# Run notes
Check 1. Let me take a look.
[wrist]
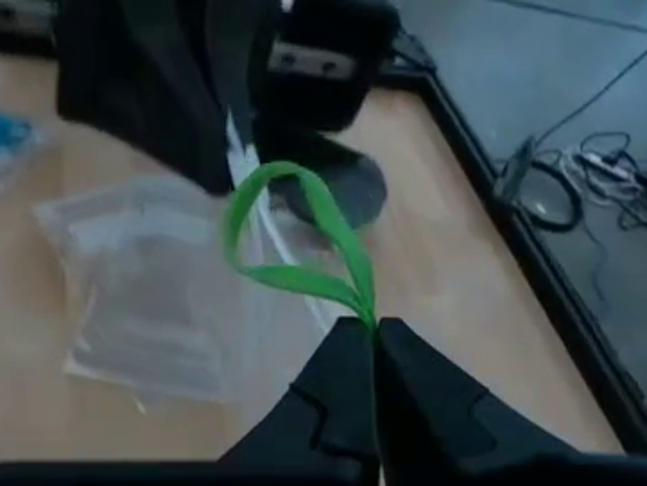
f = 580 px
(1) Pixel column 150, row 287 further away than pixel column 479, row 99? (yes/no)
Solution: no
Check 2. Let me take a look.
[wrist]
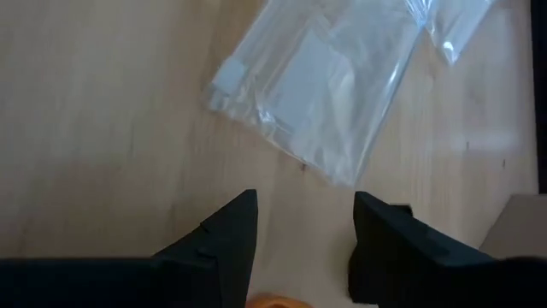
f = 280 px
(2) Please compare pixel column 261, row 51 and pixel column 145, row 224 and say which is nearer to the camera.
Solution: pixel column 145, row 224
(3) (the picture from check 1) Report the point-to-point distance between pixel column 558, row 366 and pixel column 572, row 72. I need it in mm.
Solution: 2604 mm
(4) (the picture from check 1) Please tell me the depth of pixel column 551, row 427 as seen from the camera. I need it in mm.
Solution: 386 mm
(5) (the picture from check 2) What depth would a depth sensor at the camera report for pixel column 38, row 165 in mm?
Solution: 87 mm
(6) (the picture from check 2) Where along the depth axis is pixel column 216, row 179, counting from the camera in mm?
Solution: 118 mm
